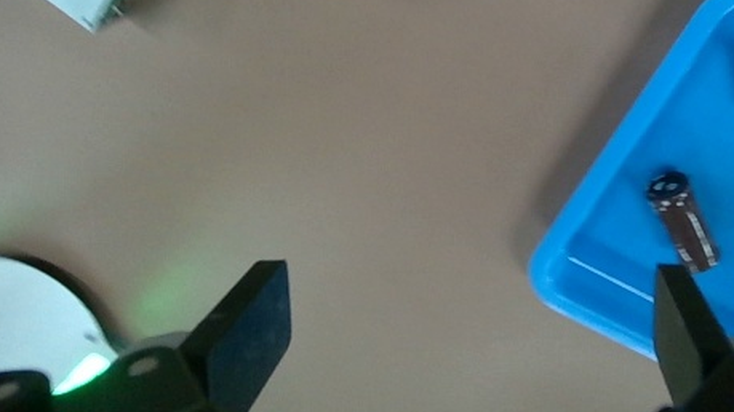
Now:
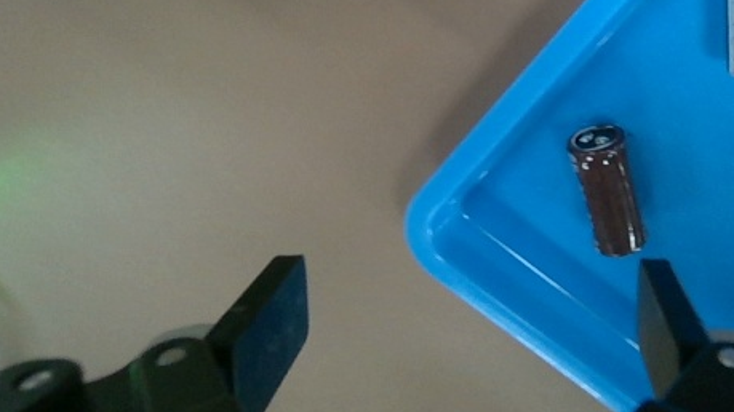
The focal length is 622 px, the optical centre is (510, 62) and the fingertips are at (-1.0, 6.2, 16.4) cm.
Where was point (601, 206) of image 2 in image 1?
[680, 236]
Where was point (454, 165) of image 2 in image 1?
[562, 223]
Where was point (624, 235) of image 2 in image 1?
[702, 255]
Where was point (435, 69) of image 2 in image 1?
[530, 152]
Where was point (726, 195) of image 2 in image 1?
out of view
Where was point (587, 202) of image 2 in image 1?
[669, 234]
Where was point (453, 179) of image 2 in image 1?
[562, 234]
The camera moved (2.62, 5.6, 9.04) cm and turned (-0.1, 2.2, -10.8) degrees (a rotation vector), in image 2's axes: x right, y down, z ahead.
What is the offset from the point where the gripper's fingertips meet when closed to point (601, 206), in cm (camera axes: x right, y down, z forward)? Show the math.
Match in image 1: (680, 236)
Lens distortion: small
With the camera's turn undone = (680, 236) rotated by (0.1, -2.2, 10.8) degrees = (620, 260)
Disparity in y = 260 - 206 = 54 px
Pixels from centre = 260 - 62 = 198 px
Depth = (focal length × move down - pixels from centre × move ahead) / disparity = (622 × 5.6 - 198 × 9.04) / 54 = (3483.2 - 1789.92) / 54 = 1693.28 / 54 = 31.4 cm
Right of the camera = (x - centre x) × depth / focal length = (601 - 510) × 31.4 / 622 = 4.6 cm
Down from the camera = (y - centre y) × depth / focal length = (206 - 62) × 31.4 / 622 = 7.3 cm
From the fingertips = (right, down, depth) - fingertips = (4.6, 7.3, 31.4) - (-1.0, 6.2, 16.4) = (5.6, 1.1, 15.0) cm
Would closing now pinch that exact spot? no
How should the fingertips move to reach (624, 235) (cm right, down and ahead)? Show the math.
Match in image 1: (702, 255)
Lens distortion: small
With the camera's turn undone = (702, 255) rotated by (0.1, -2.2, 10.8) degrees = (637, 282)
Disparity in y = 282 - 235 = 47 px
Pixels from centre = 282 - 62 = 220 px
Depth = (focal length × move down - pixels from centre × move ahead) / disparity = (622 × 5.6 - 220 × 9.04) / 47 = (3483.2 - 1988.8) / 47 = 1494.4 / 47 = 31.8 cm
Right of the camera = (x - centre x) × depth / focal length = (624 - 510) × 31.8 / 622 = 5.8 cm
Down from the camera = (y - centre y) × depth / focal length = (235 - 62) × 31.8 / 622 = 8.8 cm
From the fingertips = (right, down, depth) - fingertips = (5.8, 8.8, 31.8) - (-1.0, 6.2, 16.4) = (6.8, 2.6, 15.4) cm
Would closing now pinch that exact spot? no
